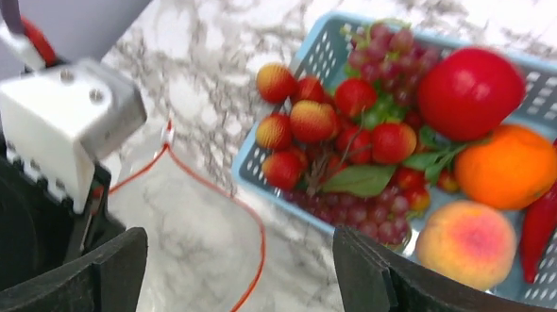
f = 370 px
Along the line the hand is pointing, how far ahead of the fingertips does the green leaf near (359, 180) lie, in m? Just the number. 0.150
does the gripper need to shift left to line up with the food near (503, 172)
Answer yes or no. no
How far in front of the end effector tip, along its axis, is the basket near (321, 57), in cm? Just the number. 29.5
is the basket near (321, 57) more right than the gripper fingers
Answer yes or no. yes
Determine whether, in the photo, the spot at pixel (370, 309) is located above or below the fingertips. below
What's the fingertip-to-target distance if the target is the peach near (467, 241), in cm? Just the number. 23.1
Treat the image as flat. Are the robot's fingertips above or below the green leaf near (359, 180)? below
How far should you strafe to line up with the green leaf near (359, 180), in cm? right by 10.8
